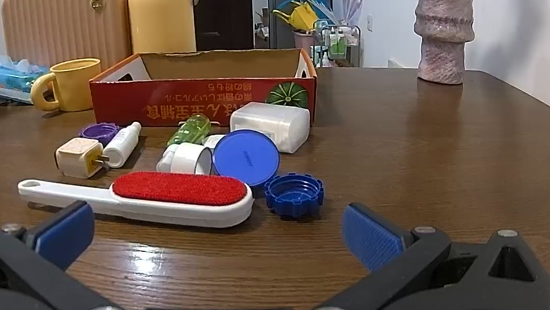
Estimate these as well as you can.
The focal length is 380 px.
Q: Panning which way, left or right, would bring the red cardboard box at x=154, y=90 through the centre of the view before it exits?
A: left
Q: Is the red cardboard box at x=154, y=90's pixel x-coordinate greater than half the image width?
A: no
Q: Which way should a wrist camera swing, left or right, to re-center its view from the small white bottle at x=117, y=151 to the blue round lid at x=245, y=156?
A: right
Q: If the arm adds an item to the right end of the row formed by the blue round lid and the small white bottle at x=117, y=151, which one does it go next to, the blue round lid or the small white bottle at x=117, y=151?
A: the blue round lid
